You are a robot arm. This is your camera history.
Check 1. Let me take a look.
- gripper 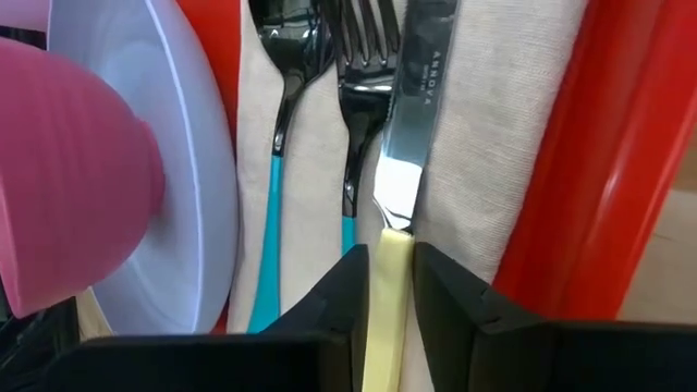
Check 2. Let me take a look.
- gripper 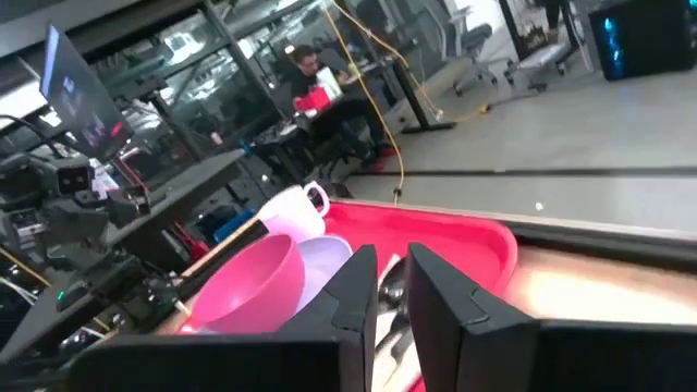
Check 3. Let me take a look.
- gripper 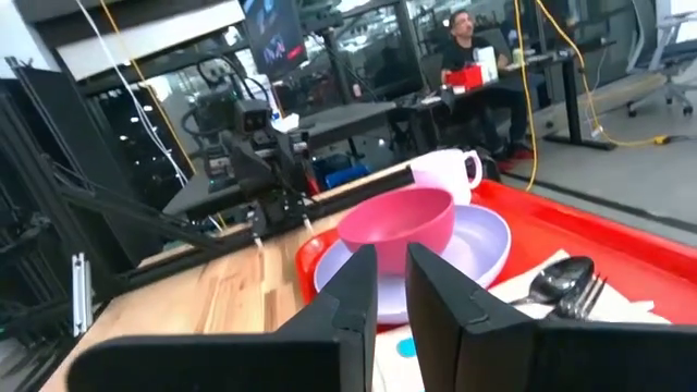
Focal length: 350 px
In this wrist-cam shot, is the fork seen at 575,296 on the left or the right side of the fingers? Right.
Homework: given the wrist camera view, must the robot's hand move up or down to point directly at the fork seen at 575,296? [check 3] Down.
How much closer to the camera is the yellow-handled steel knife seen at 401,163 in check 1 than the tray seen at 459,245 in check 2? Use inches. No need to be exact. 12 in.
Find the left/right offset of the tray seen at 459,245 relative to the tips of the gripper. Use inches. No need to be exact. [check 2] Right 4 in.
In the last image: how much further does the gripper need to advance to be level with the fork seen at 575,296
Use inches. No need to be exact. 7 in.
